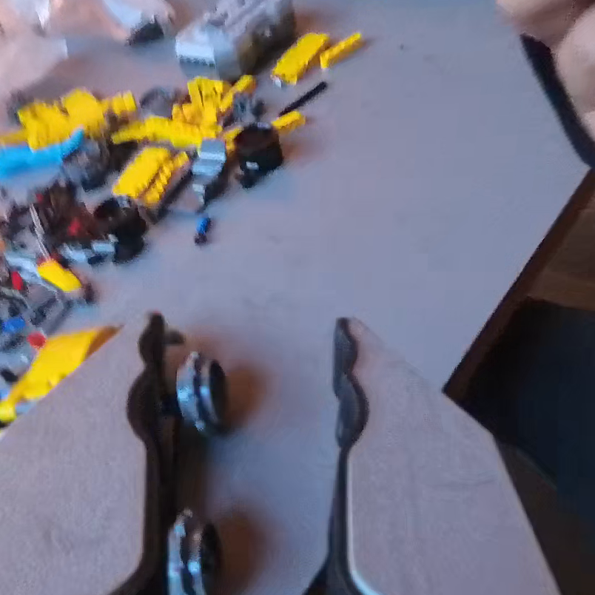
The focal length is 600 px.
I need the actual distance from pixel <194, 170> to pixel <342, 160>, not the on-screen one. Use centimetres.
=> roughly 10.0 cm
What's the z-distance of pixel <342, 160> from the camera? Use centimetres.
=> roughly 40.9 cm
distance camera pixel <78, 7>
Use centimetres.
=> roughly 61.4 cm
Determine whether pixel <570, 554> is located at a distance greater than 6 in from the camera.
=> no
